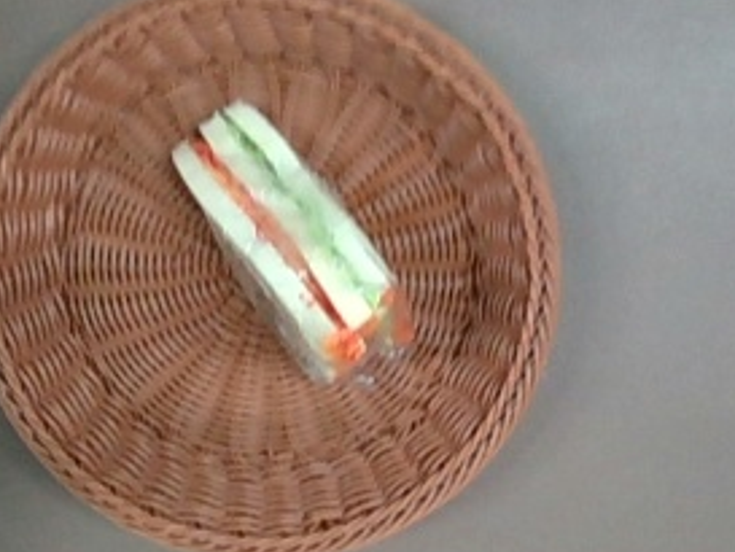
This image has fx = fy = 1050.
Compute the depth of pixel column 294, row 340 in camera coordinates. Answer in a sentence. The image puts pixel column 294, row 340 at a depth of 48.8 cm.
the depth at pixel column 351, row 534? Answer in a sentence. The range from the camera to pixel column 351, row 534 is 53.5 cm.
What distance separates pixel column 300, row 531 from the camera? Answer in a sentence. Pixel column 300, row 531 has a depth from the camera of 54.1 cm.
